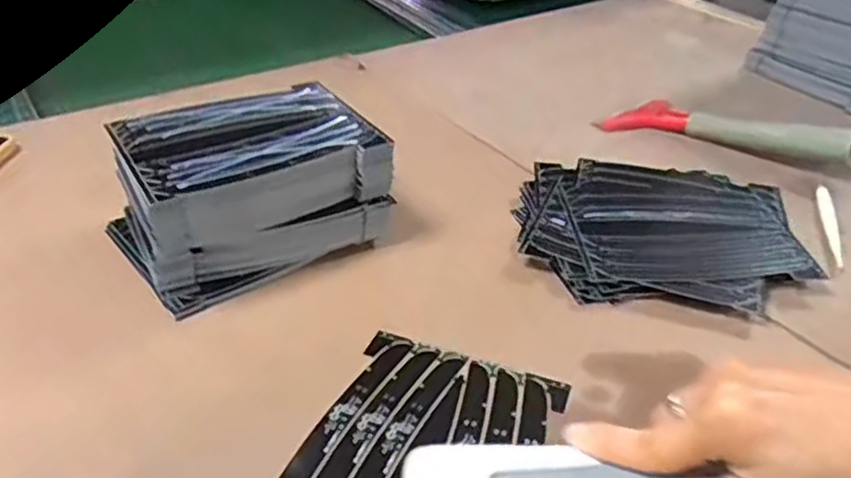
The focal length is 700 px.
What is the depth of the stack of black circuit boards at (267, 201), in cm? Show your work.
Edges: (106, 227), (388, 225)
Real span ≈ 19.9 cm
Span in pixels = √((388 − 106)² + (227 − 225)²) = 282 px
Distance from the camera = focal length × real span ÷ span in pixels = 700 × 19.9 ÷ 282 = 49.4 cm
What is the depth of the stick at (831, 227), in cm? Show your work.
Edges: (820, 184), (840, 270)
Real span ≈ 6.8 cm
Span in pixels = √((840 − 820)² + (270 − 184)²) = 88 px
Distance from the camera = focal length × real span ÷ span in pixels = 700 × 6.8 ÷ 88 = 54.1 cm
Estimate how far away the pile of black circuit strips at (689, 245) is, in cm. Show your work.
Edges: (518, 247), (825, 268)
Real span ≈ 23.3 cm
Span in pixels = √((825 − 518)² + (268 − 247)²) = 308 px
Distance from the camera = focal length × real span ÷ span in pixels = 700 × 23.3 ÷ 308 = 53.0 cm
